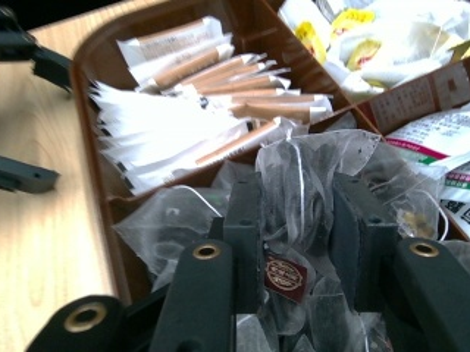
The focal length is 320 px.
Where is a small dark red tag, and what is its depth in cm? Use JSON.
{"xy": [285, 273], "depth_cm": 9.9}
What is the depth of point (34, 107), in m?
0.254
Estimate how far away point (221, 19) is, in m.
0.223
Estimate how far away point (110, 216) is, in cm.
13.1
